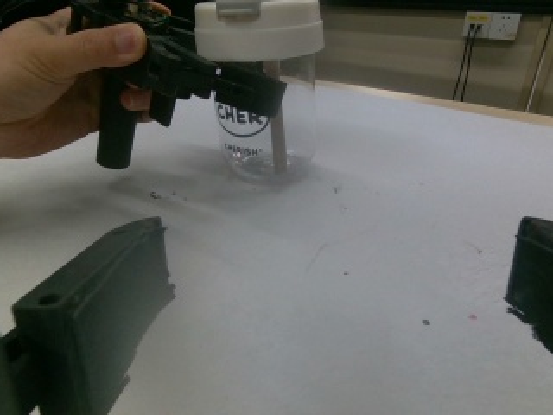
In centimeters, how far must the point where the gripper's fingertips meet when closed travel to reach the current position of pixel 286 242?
11.2

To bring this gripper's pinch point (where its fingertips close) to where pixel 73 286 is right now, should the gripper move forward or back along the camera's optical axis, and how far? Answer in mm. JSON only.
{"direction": "back", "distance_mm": 47}

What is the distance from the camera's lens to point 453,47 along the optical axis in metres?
1.319

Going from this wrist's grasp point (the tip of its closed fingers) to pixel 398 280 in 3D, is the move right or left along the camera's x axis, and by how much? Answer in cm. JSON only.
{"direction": "right", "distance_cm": 4.6}

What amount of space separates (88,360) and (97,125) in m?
0.247

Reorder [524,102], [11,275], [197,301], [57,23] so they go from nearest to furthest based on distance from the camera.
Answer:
[197,301]
[11,275]
[57,23]
[524,102]

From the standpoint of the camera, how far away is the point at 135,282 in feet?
0.253

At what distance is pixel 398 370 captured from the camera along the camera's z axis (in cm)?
14.7

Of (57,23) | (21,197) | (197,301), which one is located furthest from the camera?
(21,197)

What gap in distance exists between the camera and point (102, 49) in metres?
0.202

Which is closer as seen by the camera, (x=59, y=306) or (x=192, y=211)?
(x=59, y=306)

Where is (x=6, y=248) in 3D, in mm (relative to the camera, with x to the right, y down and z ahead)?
(-163, 25, 238)

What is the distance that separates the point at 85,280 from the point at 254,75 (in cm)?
17.8

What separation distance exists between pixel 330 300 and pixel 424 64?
1.465m

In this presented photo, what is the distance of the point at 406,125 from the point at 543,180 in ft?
0.458

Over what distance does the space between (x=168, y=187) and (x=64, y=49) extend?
0.368 ft

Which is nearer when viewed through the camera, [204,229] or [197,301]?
[197,301]

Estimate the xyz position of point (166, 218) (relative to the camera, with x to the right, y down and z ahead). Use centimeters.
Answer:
(-7.2, 0.7, 25.4)

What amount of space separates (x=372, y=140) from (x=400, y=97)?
0.724 feet

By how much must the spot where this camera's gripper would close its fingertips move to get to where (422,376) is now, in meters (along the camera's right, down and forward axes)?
(0.041, 0.060, 0.033)

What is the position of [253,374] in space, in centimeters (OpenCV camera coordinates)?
(-0.9, 6.7, 15.2)

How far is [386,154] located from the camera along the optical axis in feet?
1.028

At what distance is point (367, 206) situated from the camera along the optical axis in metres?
0.249

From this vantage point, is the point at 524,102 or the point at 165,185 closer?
the point at 165,185

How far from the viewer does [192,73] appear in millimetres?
209

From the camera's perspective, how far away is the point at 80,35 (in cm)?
20.5

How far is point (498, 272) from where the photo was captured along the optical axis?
0.617 feet
